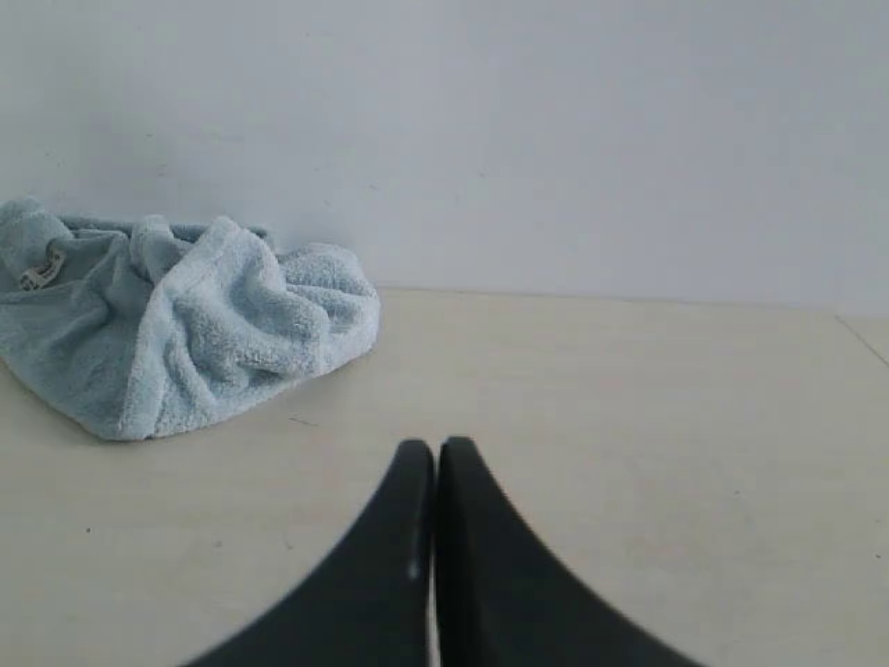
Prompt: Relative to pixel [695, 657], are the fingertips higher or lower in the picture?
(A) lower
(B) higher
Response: B

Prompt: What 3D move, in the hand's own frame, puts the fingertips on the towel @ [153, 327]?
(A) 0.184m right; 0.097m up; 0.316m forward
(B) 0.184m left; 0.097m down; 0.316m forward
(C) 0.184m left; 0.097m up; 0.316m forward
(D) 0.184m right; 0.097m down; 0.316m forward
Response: B

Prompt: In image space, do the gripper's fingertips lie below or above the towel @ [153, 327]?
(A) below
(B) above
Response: A

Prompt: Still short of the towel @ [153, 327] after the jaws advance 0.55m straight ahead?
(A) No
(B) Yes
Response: A

